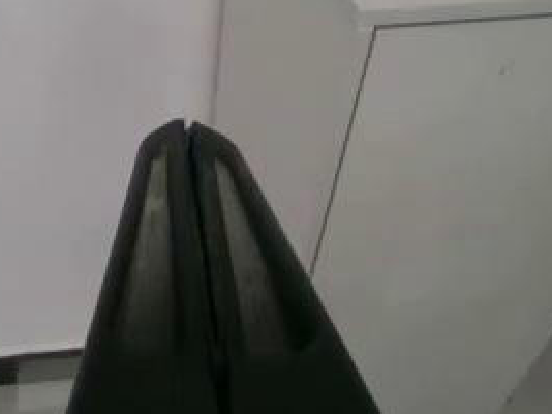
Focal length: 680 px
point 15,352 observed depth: 81 centimetres.
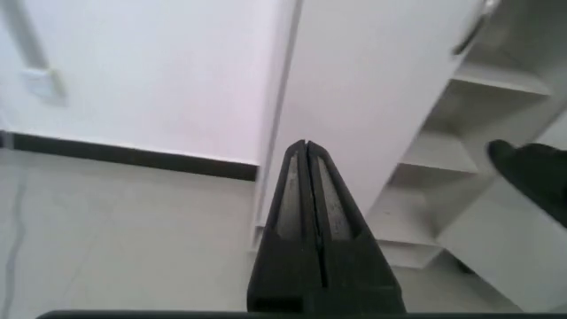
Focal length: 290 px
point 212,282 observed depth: 66 centimetres.
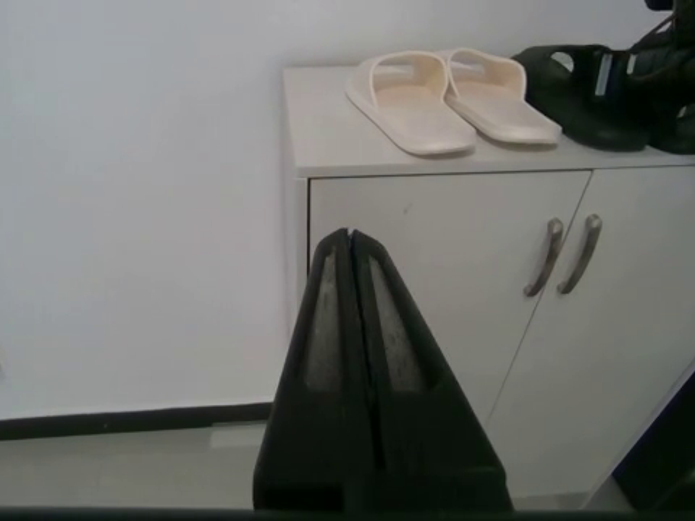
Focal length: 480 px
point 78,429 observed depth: 82 centimetres.
